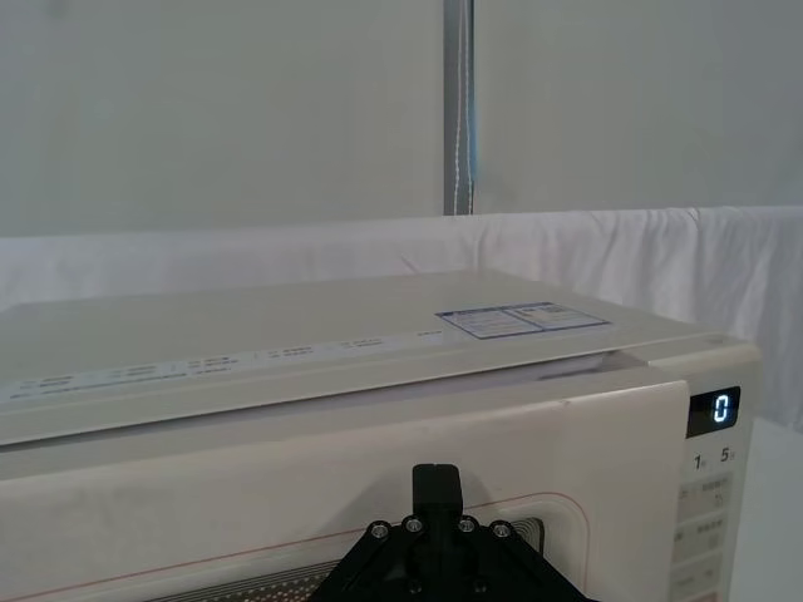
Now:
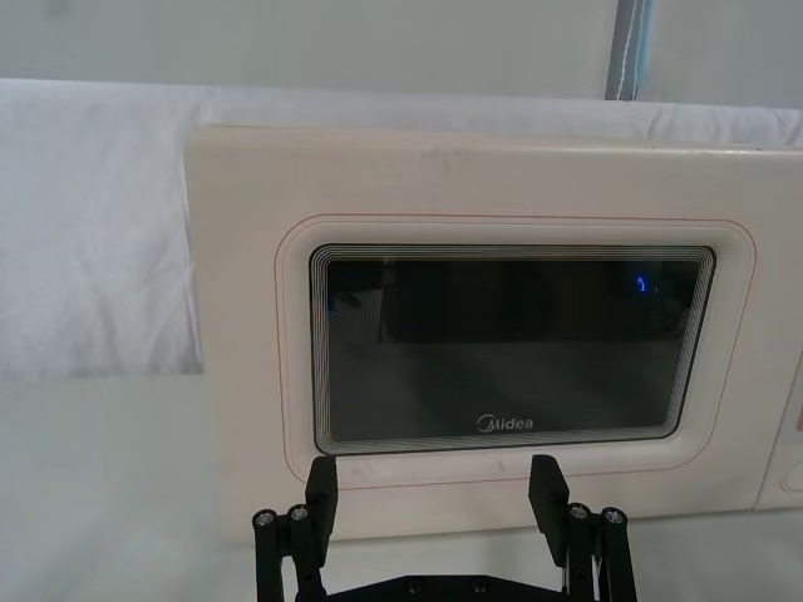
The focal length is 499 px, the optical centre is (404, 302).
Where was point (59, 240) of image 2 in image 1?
out of view
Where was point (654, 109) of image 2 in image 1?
[481, 224]
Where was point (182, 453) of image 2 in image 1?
out of view
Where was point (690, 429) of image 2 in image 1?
out of view
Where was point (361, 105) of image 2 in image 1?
[153, 252]
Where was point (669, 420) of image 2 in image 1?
out of view
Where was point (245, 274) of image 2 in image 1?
out of view
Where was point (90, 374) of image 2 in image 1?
out of view
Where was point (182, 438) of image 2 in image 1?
out of view
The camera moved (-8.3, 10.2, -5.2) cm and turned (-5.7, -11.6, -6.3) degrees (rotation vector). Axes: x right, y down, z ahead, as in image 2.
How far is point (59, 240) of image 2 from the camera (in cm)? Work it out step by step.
Match in image 1: out of view, so can't triangulate
Estimated depth: about 55.2 cm
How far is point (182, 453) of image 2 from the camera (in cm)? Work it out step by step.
Match in image 1: out of view, so can't triangulate
Estimated depth: about 40.6 cm
